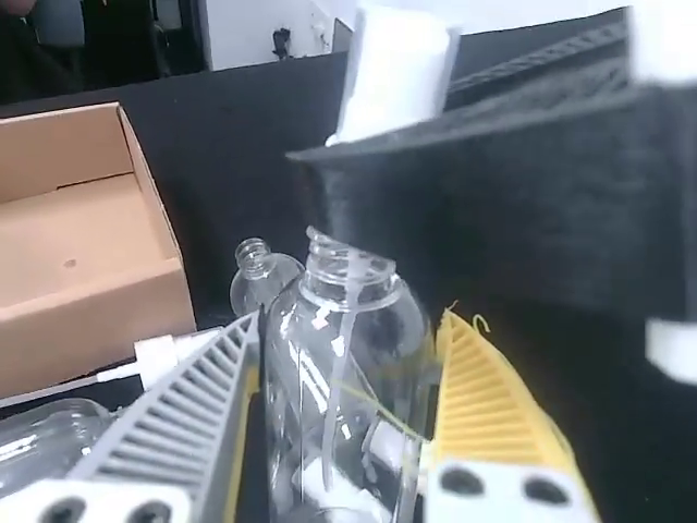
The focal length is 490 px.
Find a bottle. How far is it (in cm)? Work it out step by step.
Position in the image: (350, 348)
Edges: (265, 374), (424, 378)
Apparent size = sqrt((424 - 265)^2 + (378 - 374)^2) = 159 px
True size ≈ 3.7 cm
Distance from the camera = focal length * true size / apparent size = 490 * 3.7 / 159 = 11.4 cm
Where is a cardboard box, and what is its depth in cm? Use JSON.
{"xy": [93, 258], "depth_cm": 30.0}
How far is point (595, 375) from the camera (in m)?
0.262
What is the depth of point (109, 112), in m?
0.316
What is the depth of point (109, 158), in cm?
33.7
